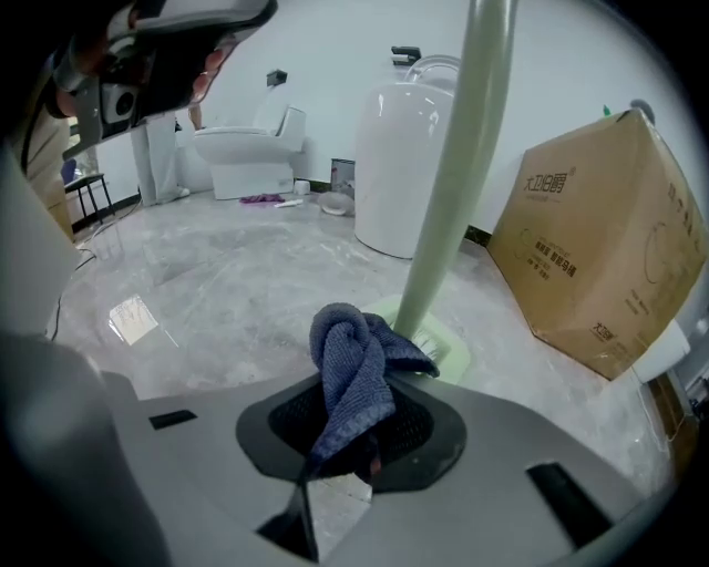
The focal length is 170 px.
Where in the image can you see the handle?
(455, 165)

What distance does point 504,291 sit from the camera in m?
0.480

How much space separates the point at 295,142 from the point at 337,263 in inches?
43.84

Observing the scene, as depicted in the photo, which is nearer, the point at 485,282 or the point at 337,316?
the point at 337,316

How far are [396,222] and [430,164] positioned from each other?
0.562 feet

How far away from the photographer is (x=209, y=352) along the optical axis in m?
0.180

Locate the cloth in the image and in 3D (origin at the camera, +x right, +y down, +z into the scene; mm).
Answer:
[352, 370], at (-2, 46, 84)

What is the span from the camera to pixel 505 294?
18.43 inches

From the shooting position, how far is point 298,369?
0.197 metres

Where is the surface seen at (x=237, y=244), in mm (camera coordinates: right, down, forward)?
(-342, -118, 420)

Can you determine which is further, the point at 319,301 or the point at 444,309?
the point at 444,309

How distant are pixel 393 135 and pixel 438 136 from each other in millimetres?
101

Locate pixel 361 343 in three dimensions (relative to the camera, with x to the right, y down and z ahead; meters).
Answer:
(0.004, 0.035, 0.095)

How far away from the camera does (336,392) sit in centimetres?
7.8

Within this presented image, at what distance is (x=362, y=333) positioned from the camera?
0.317ft

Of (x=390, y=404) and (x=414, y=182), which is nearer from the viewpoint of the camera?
(x=390, y=404)

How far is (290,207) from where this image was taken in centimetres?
79.6

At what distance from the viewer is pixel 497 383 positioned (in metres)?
0.207

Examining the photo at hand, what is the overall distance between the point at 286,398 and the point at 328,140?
149.3 cm
